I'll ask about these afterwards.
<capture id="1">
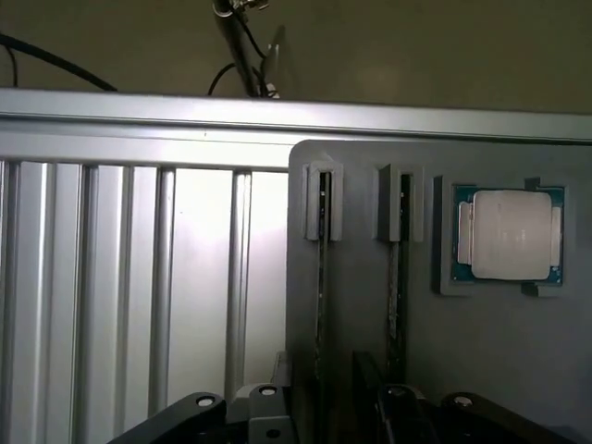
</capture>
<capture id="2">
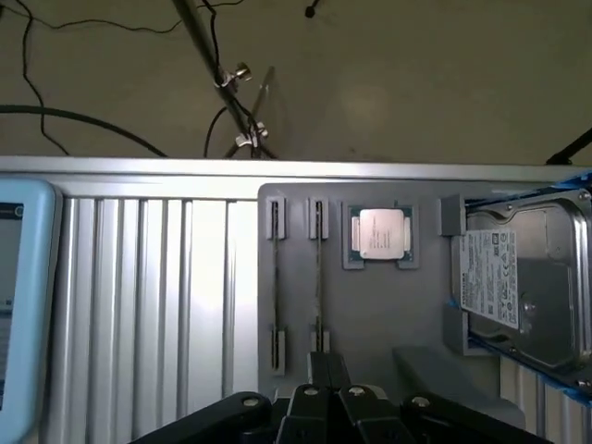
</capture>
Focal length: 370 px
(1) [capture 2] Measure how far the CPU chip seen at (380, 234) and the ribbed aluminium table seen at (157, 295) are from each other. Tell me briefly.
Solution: approx 20.4 cm
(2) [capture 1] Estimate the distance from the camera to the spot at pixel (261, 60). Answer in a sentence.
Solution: It's about 102.4 cm away.
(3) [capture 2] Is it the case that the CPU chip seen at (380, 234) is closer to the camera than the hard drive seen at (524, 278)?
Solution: Nope
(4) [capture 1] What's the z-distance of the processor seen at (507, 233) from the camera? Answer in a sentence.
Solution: It's roughly 16.9 cm from the lens.
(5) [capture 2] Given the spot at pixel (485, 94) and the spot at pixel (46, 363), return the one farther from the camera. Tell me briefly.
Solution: the spot at pixel (485, 94)
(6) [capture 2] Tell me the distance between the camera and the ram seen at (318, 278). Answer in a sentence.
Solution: That's 31.2 cm.
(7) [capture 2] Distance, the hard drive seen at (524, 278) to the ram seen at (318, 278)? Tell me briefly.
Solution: ~15.3 cm
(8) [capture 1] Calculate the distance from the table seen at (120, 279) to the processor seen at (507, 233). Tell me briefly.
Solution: Somewhere around 19.6 cm.
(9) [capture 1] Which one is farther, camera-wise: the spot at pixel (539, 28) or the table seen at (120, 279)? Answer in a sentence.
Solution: The spot at pixel (539, 28) is farther.
